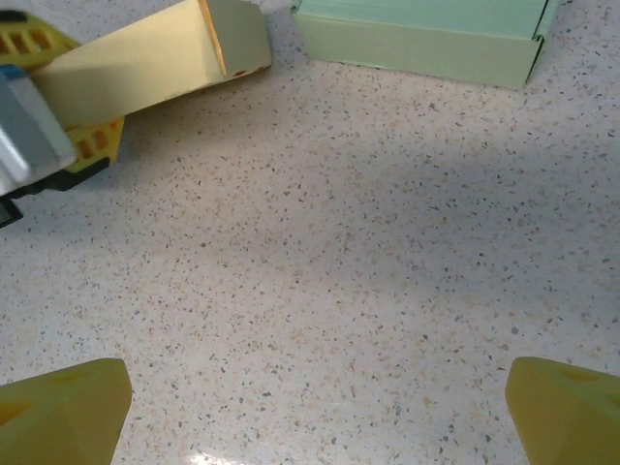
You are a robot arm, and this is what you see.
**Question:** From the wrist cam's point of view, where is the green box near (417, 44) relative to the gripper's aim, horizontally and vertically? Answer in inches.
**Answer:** right by 2.4 inches, then up by 3.0 inches

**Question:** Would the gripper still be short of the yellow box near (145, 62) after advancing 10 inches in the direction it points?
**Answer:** no

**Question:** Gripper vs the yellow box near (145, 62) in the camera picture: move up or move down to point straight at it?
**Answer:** up

